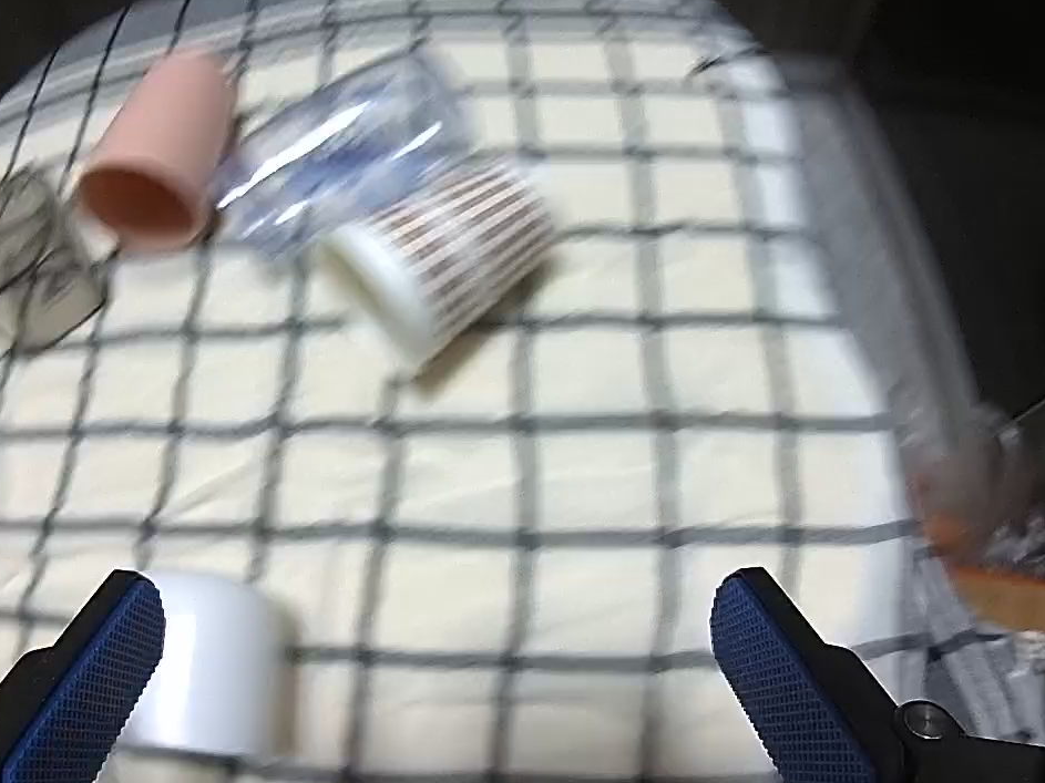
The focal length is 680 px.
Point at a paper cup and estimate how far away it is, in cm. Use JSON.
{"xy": [436, 259], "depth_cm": 25.6}
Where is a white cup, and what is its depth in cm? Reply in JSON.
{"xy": [214, 694], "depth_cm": 20.6}
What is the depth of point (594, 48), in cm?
37.4
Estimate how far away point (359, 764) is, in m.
0.235
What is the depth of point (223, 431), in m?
0.300
